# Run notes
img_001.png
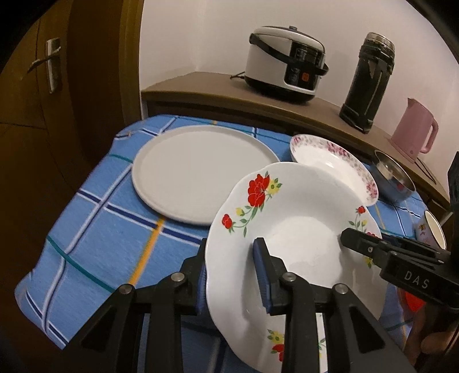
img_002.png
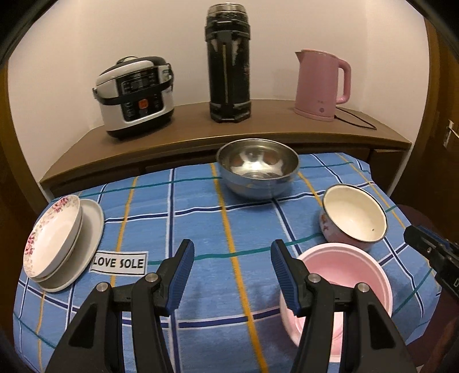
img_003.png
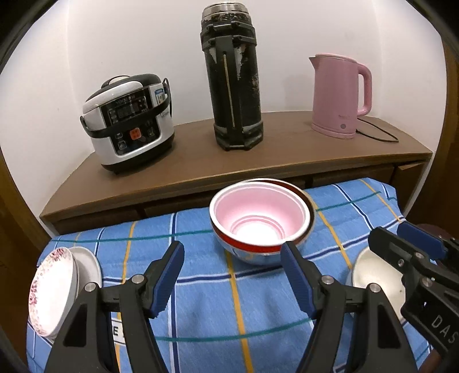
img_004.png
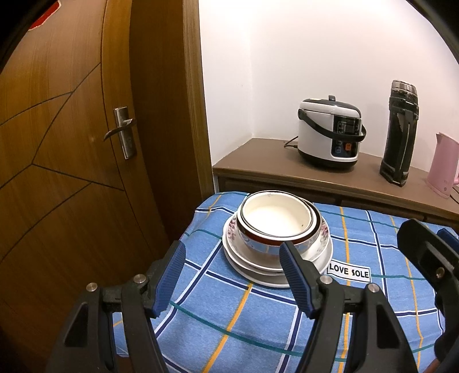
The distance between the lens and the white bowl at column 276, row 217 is 26 cm.
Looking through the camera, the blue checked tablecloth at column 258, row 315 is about 20 cm away.
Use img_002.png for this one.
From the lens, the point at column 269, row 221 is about 24 cm away.
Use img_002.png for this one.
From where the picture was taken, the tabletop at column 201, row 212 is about 25 cm away.
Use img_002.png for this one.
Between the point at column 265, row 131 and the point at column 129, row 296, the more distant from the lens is the point at column 265, row 131.
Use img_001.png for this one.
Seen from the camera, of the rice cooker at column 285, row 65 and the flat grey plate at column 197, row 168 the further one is the rice cooker.
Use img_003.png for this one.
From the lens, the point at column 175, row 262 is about 10 cm away.
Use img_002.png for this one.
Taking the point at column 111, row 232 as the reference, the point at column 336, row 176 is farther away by 9 cm.
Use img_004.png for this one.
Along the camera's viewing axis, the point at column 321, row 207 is 38 cm out.
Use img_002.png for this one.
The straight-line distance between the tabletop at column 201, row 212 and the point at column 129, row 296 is 19 cm.
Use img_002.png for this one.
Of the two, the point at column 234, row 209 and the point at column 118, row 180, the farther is the point at column 118, row 180.
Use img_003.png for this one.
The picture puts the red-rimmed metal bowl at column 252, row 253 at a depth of 16 cm.
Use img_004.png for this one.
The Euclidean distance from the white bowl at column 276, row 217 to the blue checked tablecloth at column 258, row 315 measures 14 cm.
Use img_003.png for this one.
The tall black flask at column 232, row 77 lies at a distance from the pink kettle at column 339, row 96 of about 29 cm.
